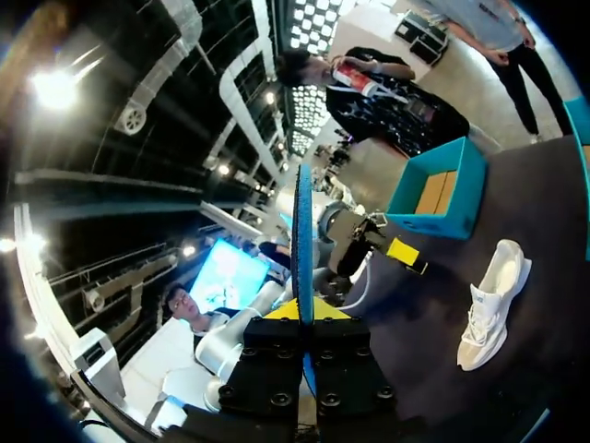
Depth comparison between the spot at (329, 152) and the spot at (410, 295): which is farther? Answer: The spot at (329, 152)
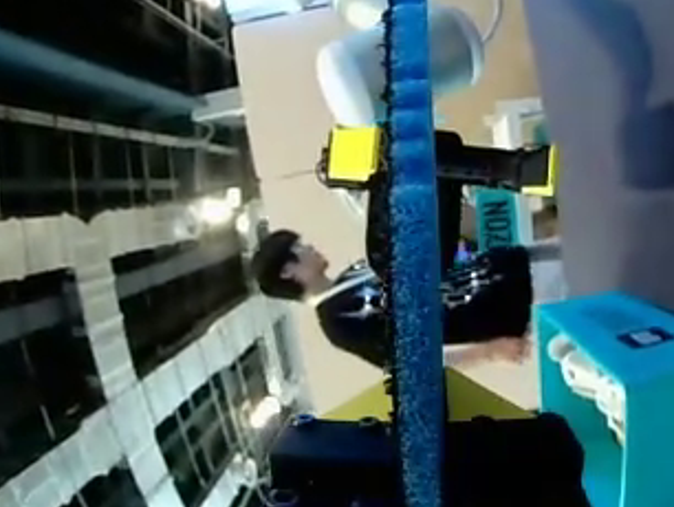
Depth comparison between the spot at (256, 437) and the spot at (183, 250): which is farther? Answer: The spot at (256, 437)
